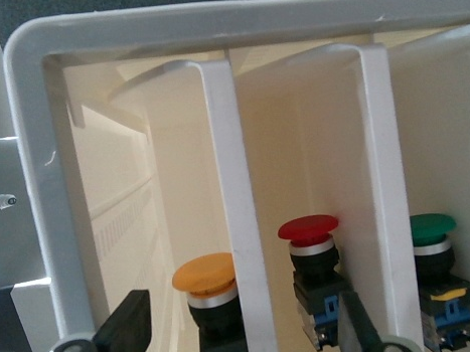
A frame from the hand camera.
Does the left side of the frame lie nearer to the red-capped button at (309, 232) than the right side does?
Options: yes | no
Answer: no
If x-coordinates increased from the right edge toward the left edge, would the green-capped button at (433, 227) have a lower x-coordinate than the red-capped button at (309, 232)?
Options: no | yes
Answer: yes
